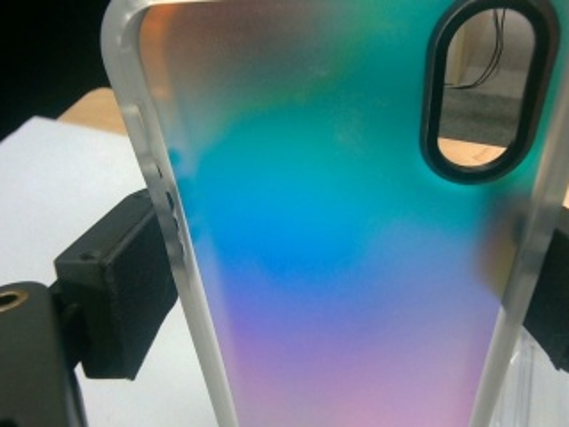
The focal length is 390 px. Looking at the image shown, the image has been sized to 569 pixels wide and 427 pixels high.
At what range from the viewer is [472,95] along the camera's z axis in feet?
4.725

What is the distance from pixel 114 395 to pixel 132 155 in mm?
272

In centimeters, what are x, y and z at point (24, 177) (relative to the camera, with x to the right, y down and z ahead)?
(-31.2, -4.4, 47.7)

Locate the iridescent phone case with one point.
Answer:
(354, 267)

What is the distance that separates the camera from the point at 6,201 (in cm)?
45.4

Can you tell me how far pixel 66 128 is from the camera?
1.734 feet

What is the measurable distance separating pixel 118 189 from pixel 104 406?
0.742 ft

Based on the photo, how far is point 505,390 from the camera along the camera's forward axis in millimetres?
222

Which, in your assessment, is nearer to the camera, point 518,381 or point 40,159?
point 518,381

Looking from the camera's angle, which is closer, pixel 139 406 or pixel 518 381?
pixel 518 381

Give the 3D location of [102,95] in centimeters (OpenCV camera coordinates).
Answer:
(-27.9, -18.2, 60.5)

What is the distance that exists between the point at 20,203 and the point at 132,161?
132 millimetres

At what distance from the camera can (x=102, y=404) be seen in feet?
0.918

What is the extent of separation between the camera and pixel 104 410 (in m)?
0.277

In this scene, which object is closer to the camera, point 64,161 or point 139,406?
point 139,406

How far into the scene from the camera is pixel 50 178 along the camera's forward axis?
0.464m

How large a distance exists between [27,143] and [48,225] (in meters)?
0.180

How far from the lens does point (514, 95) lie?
4.536 feet
